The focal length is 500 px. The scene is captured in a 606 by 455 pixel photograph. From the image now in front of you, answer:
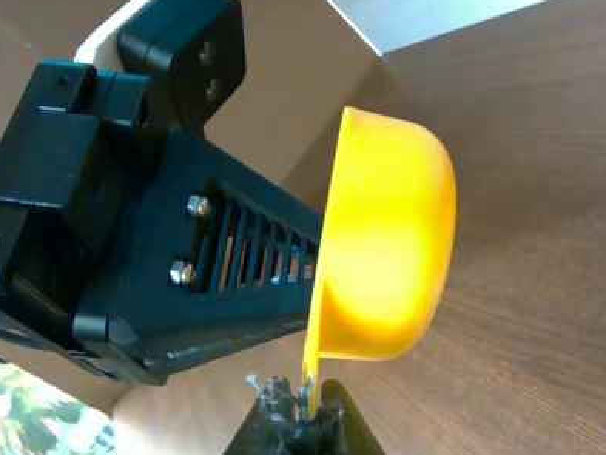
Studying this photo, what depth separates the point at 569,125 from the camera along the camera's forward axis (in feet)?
1.41

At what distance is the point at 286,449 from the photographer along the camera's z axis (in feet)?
0.23

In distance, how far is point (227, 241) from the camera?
0.487 feet

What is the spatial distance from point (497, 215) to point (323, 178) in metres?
0.38

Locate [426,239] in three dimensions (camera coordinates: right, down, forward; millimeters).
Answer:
(26, 3, 106)

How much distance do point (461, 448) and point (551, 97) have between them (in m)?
0.34

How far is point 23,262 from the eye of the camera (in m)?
0.11

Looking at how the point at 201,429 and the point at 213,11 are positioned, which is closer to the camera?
the point at 213,11

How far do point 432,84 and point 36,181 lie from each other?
2.155ft

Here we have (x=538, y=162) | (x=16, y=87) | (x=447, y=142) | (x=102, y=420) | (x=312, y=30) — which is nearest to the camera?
(x=538, y=162)

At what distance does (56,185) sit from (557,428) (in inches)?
11.28

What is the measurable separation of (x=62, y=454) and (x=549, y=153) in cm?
236.8

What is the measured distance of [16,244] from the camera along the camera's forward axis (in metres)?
0.10

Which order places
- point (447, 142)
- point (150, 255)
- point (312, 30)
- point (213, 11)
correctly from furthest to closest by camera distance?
point (312, 30) > point (447, 142) > point (213, 11) > point (150, 255)

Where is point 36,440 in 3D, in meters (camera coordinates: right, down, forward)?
(-1.119, 0.894, 2.116)

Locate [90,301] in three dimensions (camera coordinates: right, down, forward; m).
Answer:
(-0.053, 0.018, 0.125)

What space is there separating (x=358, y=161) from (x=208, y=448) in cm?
51.1

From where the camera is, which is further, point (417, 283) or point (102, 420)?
point (102, 420)

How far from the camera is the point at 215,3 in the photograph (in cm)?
17.8

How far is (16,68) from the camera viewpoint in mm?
754

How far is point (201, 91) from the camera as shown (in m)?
0.19

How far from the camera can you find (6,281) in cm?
10.3

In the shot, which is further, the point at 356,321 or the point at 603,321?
the point at 603,321
